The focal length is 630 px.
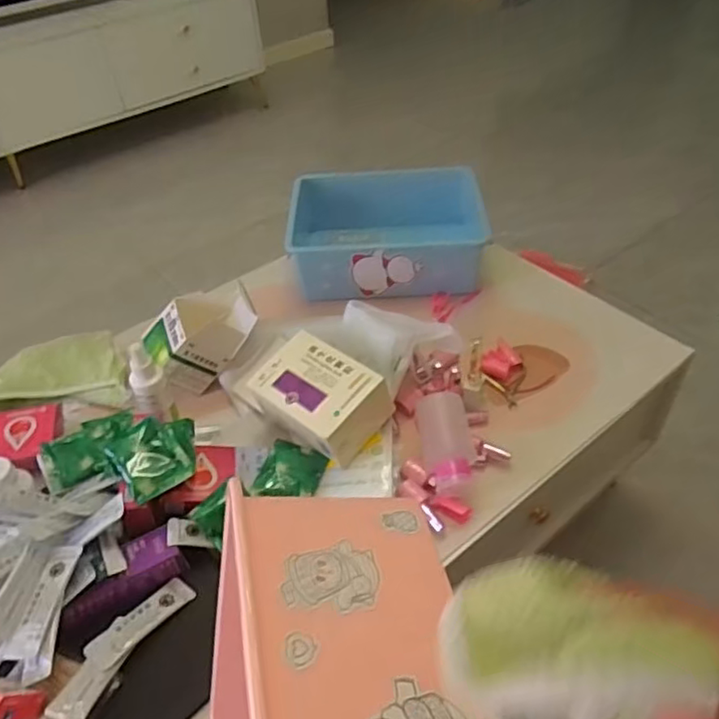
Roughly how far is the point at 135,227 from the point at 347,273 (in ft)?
3.922

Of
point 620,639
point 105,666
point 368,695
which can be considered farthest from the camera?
point 105,666

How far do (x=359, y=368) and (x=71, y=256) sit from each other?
1432 mm

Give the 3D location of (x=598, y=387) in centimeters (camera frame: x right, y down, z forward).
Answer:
(33.7, 3.9, 88.1)

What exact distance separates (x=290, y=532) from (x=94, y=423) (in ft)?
1.850

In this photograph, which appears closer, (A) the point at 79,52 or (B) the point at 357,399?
(B) the point at 357,399

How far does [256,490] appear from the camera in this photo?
71.1 centimetres

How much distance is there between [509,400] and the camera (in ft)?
2.765

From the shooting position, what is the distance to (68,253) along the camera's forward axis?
185.0cm

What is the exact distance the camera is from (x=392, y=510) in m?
0.345

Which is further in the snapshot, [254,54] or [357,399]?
[254,54]

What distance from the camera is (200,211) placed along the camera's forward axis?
196.4 centimetres

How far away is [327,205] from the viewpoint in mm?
1116

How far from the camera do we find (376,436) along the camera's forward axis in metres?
0.767

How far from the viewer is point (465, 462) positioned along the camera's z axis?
711mm

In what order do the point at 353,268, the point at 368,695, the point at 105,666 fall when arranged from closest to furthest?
the point at 368,695
the point at 105,666
the point at 353,268

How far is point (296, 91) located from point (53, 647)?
8.362ft

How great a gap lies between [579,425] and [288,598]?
2.095ft

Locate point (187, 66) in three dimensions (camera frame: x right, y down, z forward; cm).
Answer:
(-61.6, -104.7, 223.2)

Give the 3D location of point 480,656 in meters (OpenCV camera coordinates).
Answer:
(0.038, 0.094, 0.197)

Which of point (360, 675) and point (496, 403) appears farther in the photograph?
point (496, 403)

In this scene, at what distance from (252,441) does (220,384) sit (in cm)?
10.1

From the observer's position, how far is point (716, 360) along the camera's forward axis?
129.4cm
